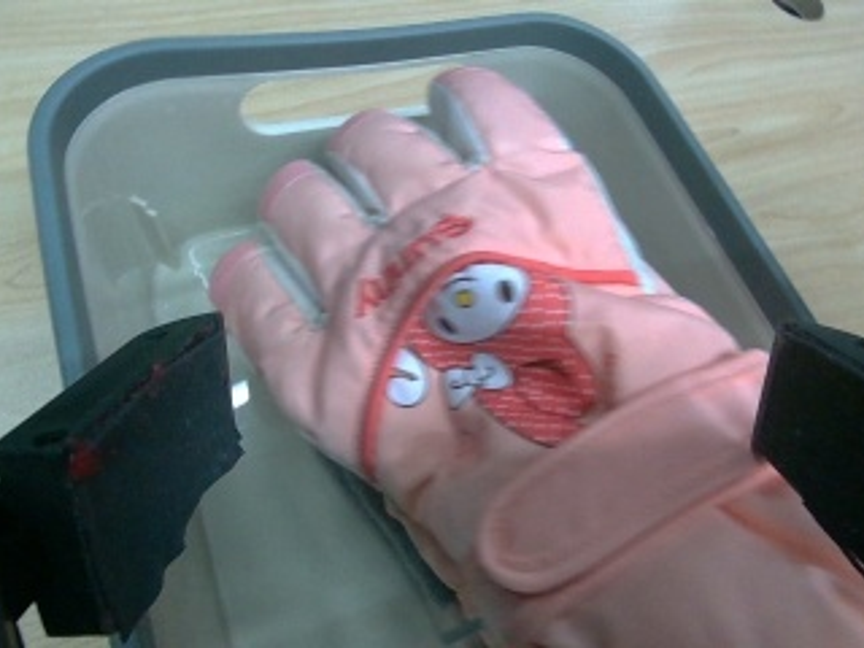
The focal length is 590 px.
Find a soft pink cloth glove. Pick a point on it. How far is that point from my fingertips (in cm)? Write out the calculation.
Where the fingertips would meet: pixel (490, 363), depth ≈ 11.4 cm
Soft pink cloth glove: pixel (484, 357), depth ≈ 13.3 cm
Ahead = object depth − fingertip depth = 13.3 − 11.4 = 1.9 cm
Right of the fingertips ≈ 0.0 cm
Down from the fingertips ≈ 0.0 cm
Distance = √(ahead² + right² + down²) = √(1.9² + 0.0² + 0.0²) = 1.9 cm
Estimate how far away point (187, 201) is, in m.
0.213
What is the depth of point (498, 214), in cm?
13.6
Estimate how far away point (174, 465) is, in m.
0.075
